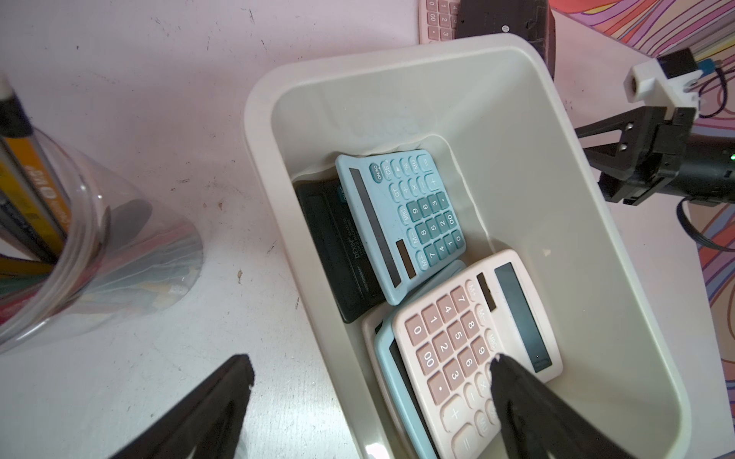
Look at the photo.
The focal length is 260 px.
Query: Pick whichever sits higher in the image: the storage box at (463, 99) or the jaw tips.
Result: The storage box at (463, 99) is higher in the image.
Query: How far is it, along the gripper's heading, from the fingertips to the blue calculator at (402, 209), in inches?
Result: 5.9 in.
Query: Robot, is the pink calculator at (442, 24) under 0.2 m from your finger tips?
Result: no
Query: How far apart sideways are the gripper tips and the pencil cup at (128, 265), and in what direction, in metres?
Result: From here, 0.124 m left.
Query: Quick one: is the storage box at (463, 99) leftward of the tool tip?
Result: no
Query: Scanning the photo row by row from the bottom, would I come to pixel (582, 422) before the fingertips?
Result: Yes.
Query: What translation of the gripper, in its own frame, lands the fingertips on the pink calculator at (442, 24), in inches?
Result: It's 4.1 in right, 6.3 in up and 14.8 in forward in the gripper's frame.
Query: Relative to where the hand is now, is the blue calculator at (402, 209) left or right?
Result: Right, as far as I can tell.
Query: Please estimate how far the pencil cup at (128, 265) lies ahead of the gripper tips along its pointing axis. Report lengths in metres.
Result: 0.047 m.
